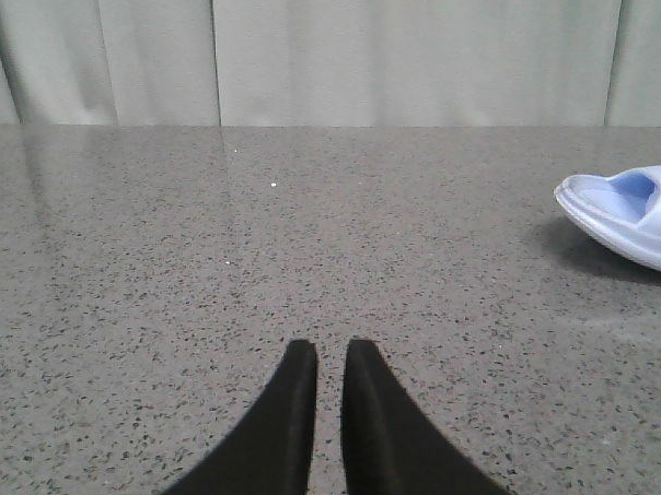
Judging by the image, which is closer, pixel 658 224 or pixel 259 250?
pixel 658 224

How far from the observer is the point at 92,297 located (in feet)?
0.97

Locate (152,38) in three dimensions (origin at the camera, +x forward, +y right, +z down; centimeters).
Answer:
(56.0, -18.6, -21.9)

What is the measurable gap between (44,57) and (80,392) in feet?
1.55

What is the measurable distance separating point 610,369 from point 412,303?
0.10 metres

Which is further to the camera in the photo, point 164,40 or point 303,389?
point 164,40

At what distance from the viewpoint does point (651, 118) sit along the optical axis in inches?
23.57

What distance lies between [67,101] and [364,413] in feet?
2.02

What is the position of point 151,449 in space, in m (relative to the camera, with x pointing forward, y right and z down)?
(0.203, -0.066, 0.074)

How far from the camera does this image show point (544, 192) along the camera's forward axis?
429mm

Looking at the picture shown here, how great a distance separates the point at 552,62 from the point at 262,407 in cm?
59.6

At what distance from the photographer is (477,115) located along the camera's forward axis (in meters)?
0.61

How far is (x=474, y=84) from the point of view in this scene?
591 millimetres

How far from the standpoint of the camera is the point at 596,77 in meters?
0.58

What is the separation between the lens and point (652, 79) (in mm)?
580

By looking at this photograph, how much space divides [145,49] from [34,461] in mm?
474

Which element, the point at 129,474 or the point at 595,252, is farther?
the point at 595,252

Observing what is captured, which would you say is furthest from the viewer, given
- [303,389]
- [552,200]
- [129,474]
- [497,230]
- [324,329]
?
[552,200]

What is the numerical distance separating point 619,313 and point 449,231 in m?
0.12

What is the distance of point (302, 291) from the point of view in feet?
0.98

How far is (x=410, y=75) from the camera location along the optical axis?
1.934 ft

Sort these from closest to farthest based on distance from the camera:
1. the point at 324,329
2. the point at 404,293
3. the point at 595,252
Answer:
the point at 324,329, the point at 404,293, the point at 595,252

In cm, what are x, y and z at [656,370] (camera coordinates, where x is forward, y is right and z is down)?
(23.9, 14.2, 5.4)
